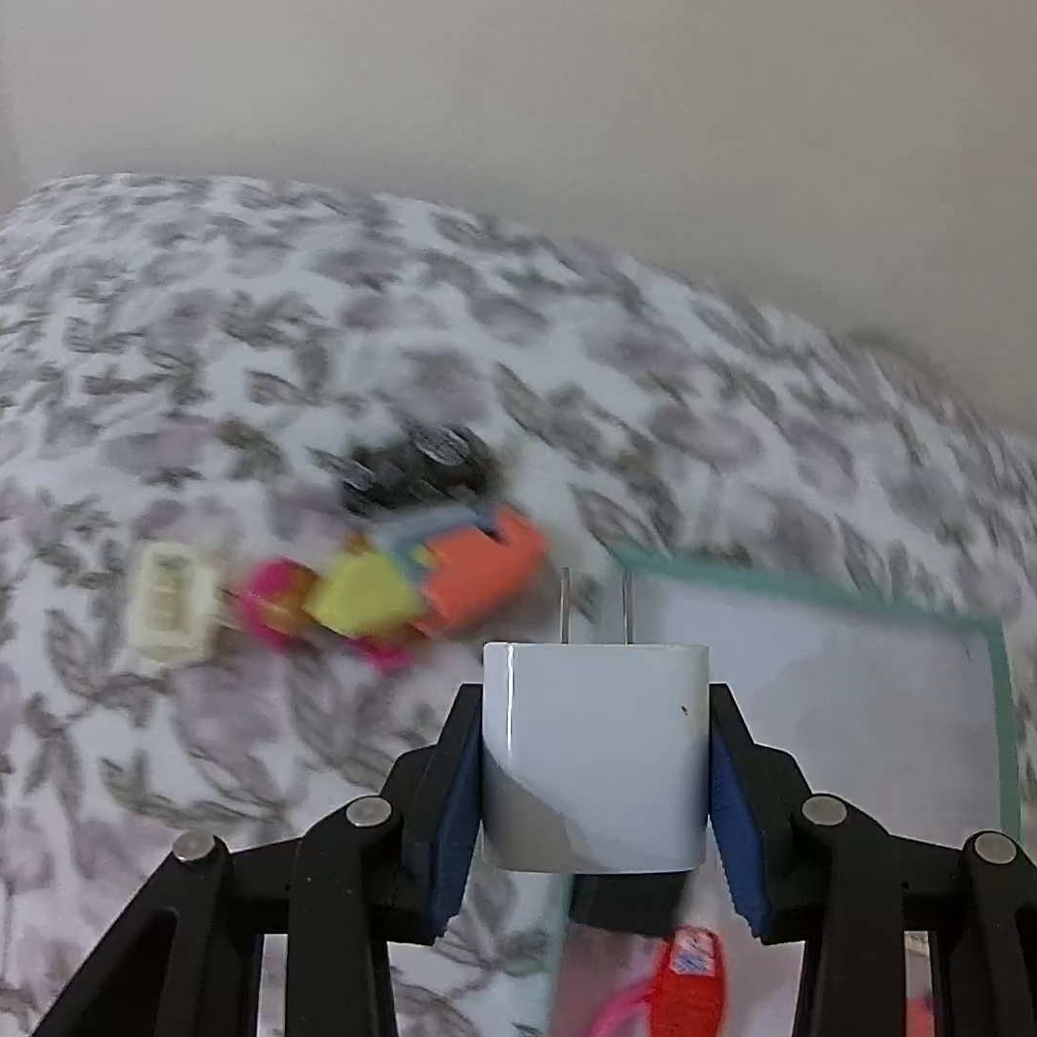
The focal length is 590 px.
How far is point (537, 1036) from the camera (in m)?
0.177
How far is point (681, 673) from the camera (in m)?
0.101
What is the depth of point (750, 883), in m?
0.070
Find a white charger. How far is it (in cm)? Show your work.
Pixel: (593, 732)
Edges: (483, 722), (708, 722)
Apparent size = 708 - 483 = 225 px
True size: about 4.0 cm
Depth = focal length * true size / apparent size = 590 * 4.0 / 225 = 10.5 cm
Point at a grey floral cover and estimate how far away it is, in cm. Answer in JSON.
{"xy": [154, 357], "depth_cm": 29.8}
